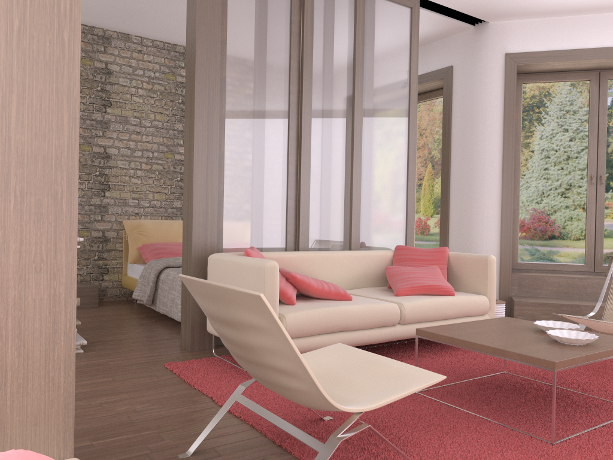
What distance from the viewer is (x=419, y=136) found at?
7150 mm

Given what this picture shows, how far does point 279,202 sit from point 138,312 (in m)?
2.22

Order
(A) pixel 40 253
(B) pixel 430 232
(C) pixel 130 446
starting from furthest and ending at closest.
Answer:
(B) pixel 430 232
(C) pixel 130 446
(A) pixel 40 253

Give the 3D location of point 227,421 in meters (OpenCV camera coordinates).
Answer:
(-0.39, 0.94, 2.61)

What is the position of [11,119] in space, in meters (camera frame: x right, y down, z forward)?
(-0.51, -0.19, 0.91)

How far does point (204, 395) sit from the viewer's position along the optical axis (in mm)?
2988

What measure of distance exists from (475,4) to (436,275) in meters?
2.93

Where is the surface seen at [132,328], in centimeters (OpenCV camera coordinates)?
(-157, 89, 480)

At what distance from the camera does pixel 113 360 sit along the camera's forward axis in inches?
146

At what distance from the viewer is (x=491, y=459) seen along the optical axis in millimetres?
2209

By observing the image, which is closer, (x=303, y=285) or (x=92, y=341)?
(x=303, y=285)

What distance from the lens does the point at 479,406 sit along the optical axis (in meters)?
2.84

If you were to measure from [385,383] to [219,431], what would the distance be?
86 centimetres

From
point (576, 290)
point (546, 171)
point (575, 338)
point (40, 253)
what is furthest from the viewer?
point (546, 171)

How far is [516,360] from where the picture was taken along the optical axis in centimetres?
253

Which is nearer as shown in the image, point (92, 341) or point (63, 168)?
point (63, 168)

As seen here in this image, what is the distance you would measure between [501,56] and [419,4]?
1097 millimetres

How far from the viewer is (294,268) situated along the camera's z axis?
4.19 meters

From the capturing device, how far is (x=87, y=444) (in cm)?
231

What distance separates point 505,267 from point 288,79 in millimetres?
3130

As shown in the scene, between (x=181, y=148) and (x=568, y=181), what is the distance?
4.67 m

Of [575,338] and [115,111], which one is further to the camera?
[115,111]

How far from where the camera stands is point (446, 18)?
576cm
